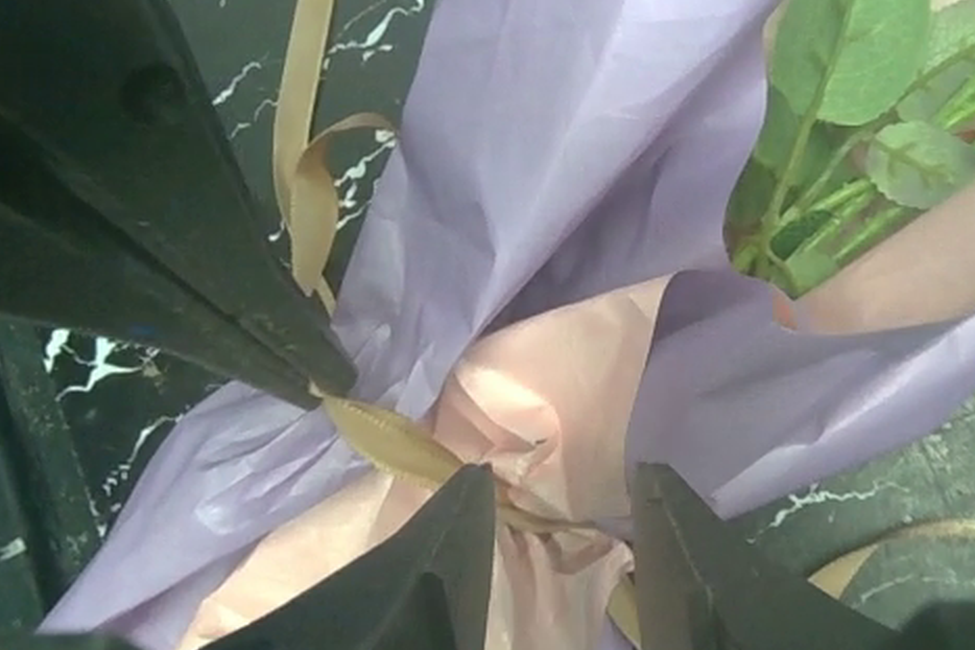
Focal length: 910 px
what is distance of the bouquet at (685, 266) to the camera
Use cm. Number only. 17.1
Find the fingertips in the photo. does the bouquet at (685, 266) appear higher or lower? higher
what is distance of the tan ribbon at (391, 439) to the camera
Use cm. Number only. 17.1
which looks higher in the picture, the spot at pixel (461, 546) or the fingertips the fingertips
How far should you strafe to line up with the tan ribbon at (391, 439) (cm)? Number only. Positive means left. 3.2
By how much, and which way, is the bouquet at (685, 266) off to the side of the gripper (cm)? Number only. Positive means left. -2.4
